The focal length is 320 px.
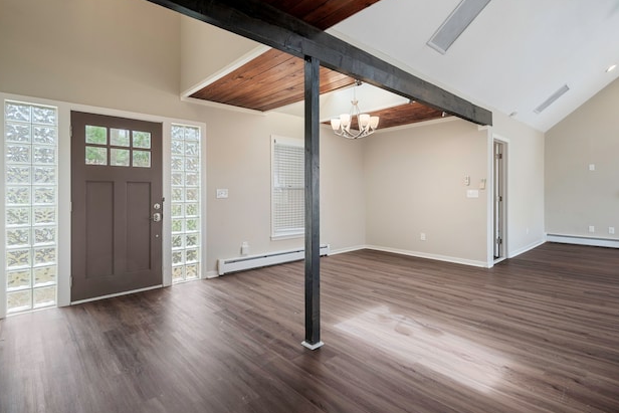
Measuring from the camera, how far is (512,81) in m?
4.85

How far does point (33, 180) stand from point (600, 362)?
208 inches

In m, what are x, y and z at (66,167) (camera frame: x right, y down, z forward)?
(-2.65, -0.43, 3.52)

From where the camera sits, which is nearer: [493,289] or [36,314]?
[36,314]

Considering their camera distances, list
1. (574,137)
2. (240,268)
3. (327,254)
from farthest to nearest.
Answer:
(574,137), (327,254), (240,268)

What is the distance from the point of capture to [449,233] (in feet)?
18.8

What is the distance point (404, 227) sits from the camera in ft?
21.0

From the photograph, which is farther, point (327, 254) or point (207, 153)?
point (327, 254)

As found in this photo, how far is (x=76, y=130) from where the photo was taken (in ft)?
11.8

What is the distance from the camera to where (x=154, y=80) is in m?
4.16

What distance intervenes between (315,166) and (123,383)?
1996 mm

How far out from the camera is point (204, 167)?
4600 millimetres

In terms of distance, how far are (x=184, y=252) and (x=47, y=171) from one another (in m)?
1.81

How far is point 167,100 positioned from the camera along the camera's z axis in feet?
14.0

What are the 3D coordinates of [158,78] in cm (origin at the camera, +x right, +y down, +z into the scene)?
(-197, -166, 420)

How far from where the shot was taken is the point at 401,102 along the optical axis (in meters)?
4.54

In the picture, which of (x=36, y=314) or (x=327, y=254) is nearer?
(x=36, y=314)

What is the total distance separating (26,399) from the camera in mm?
1935

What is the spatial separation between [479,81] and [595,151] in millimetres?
4874

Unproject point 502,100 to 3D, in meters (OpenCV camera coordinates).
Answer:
(3.14, -1.71, 5.24)

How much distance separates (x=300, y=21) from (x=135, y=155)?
2.71m

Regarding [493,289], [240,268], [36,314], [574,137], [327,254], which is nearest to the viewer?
[36,314]

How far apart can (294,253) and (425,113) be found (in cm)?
322
